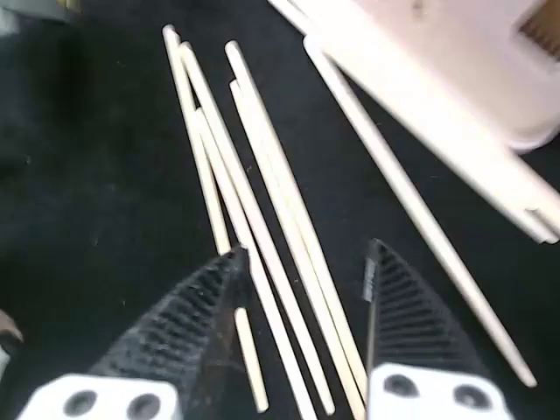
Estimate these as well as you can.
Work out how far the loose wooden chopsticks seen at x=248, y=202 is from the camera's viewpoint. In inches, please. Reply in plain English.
The camera sees the loose wooden chopsticks seen at x=248, y=202 at a depth of 7.9 inches.
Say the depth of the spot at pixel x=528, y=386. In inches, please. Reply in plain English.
The depth of the spot at pixel x=528, y=386 is 7.3 inches.
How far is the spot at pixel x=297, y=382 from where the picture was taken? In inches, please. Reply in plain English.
The camera sees the spot at pixel x=297, y=382 at a depth of 7.3 inches.
